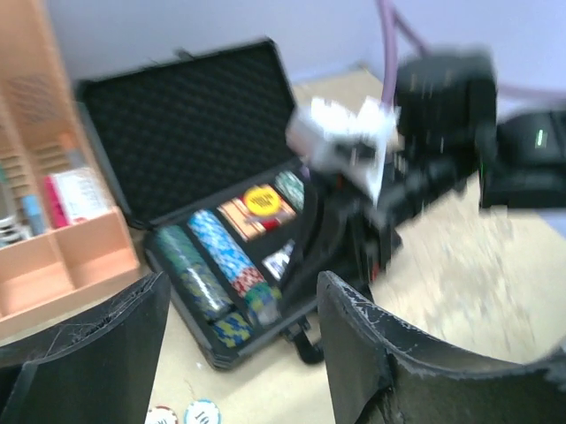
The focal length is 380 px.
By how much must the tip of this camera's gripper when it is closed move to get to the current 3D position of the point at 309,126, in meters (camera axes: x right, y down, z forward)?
(0.032, -0.081, 0.098)

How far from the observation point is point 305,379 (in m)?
0.479

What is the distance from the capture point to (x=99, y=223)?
47.2 centimetres

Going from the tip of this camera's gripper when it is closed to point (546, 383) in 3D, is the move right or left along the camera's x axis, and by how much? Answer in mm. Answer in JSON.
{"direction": "right", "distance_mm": 41}

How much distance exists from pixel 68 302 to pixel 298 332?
0.942ft

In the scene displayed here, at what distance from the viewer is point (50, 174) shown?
587mm

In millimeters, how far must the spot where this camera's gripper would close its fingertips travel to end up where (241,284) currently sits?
334

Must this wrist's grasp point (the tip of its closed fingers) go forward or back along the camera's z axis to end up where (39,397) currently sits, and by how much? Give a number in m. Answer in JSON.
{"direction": "back", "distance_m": 0.089}

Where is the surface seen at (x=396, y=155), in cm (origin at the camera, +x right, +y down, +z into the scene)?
(9.3, -4.6, 31.7)

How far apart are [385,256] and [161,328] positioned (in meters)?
0.219

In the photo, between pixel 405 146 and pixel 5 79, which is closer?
pixel 405 146

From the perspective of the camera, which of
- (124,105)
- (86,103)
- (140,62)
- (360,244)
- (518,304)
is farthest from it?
(140,62)

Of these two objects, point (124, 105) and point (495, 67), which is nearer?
point (124, 105)

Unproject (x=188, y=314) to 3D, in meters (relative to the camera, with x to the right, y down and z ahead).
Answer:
(-0.113, 0.122, 0.448)

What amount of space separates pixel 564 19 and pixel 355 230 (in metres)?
0.646

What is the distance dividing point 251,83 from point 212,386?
0.458m

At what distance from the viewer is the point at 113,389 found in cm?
8.9

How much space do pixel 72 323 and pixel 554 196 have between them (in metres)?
0.313

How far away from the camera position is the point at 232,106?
23.90 inches

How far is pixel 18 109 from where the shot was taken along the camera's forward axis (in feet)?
1.840

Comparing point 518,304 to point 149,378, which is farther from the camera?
point 518,304

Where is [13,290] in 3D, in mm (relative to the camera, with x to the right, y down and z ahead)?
(-333, 97, 447)

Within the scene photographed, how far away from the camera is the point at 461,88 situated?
260 mm

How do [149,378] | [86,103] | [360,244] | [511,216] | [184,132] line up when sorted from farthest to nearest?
1. [511,216]
2. [184,132]
3. [86,103]
4. [360,244]
5. [149,378]

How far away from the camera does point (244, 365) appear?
1.554 ft

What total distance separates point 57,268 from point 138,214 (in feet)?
0.403

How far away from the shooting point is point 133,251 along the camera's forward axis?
1.594ft
